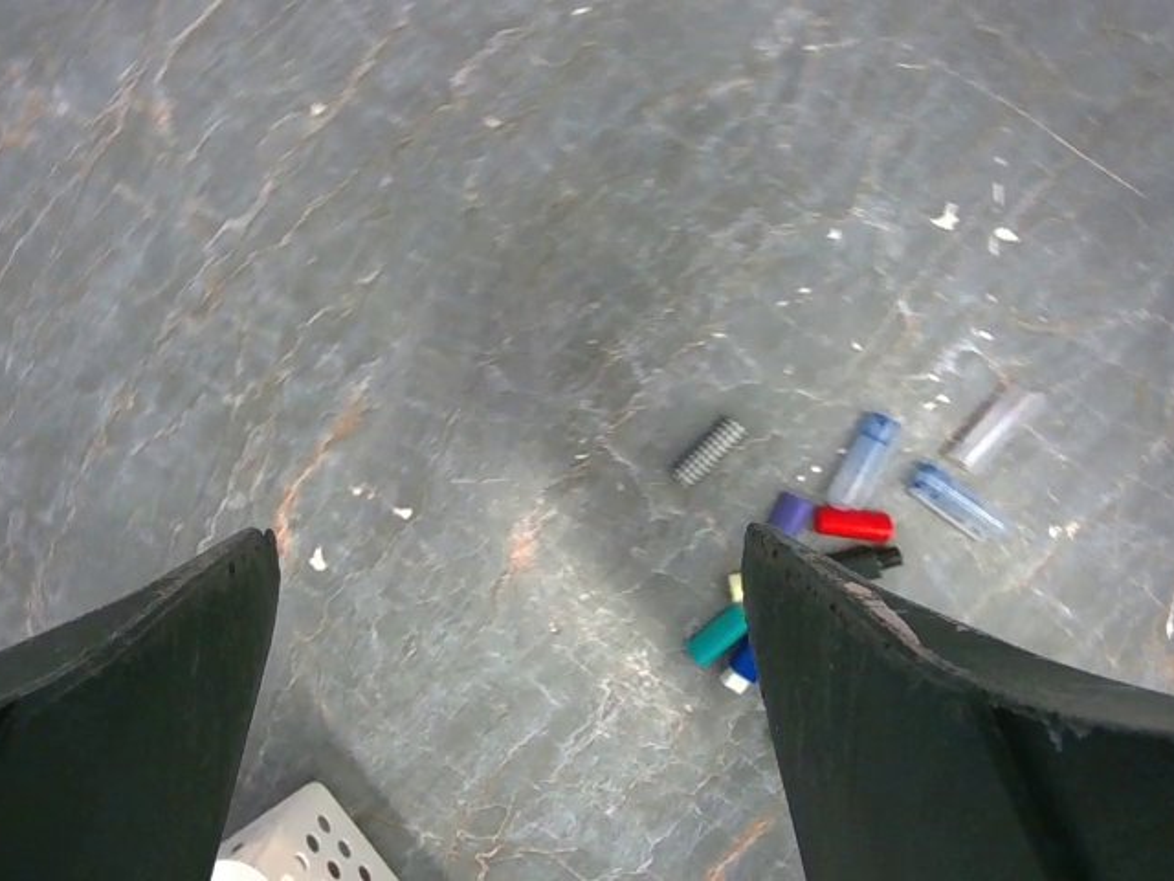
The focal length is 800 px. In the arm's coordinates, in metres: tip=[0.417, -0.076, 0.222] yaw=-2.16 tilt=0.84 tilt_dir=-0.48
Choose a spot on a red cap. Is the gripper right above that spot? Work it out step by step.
Red cap: at (852, 524)
Where the gripper would land: (569, 460)
Error right in the picture ≈ 0.120 m
Error up in the picture ≈ -0.027 m
Picture right, in the arm's axes = (cos(yaw), sin(yaw)) = (cos(-2.16), sin(-2.16)) = (-0.556, -0.831)
Picture up, in the arm's axes = (-sin(yaw), cos(yaw)) = (0.831, -0.556)
Move = error right × picture right + error up × picture up = 0.120 × (-0.556, -0.831) + (-0.027) × (0.831, -0.556) = (-0.089, -0.085) m
Goal = tip + move = (0.417, -0.076) + (-0.089, -0.085) = (0.328, -0.161) m
Length of the move = √((-0.089)² + (-0.085)²) = 0.123 m
Lined up (within 0.02 m)? 0.123 ≥ 0.02, so no
